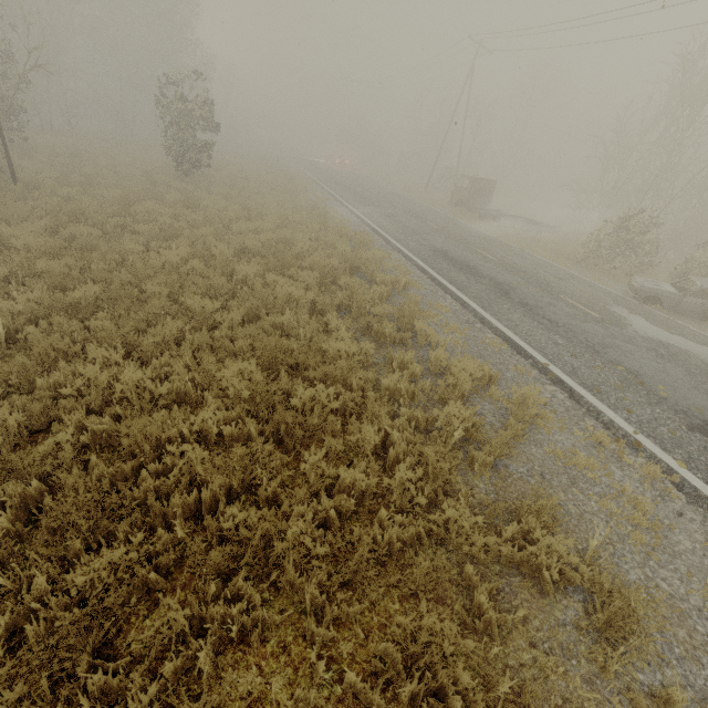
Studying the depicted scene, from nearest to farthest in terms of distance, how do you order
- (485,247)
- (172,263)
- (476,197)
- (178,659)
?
(178,659) → (172,263) → (485,247) → (476,197)

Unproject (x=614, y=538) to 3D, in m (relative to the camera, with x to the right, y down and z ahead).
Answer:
(3.03, 2.14, 4.12)

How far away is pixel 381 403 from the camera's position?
514 centimetres

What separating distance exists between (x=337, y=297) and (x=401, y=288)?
7.72ft

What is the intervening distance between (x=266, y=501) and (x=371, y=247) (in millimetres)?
10605

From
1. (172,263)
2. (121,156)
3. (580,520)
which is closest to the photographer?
(580,520)

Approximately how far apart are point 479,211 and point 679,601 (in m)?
24.7

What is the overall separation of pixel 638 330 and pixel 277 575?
1083 centimetres

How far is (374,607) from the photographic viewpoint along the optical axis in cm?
329

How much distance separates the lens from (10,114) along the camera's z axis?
677 inches

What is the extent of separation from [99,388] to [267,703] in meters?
3.98

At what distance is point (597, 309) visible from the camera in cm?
1060

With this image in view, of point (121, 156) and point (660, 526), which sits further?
point (121, 156)

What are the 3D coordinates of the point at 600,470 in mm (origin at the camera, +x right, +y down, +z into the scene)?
(3515, 1666, 5055)

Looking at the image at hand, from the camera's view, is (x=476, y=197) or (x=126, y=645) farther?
(x=476, y=197)

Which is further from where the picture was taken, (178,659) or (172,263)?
(172,263)

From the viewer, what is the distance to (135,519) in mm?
3498

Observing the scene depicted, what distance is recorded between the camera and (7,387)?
4.79 meters

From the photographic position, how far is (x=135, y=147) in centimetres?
2680

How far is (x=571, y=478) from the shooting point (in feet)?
15.9

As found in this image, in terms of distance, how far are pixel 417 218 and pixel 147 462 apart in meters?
18.7

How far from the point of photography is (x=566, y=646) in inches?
123

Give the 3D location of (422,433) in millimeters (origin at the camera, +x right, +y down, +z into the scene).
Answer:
(1001, 1164, 5211)
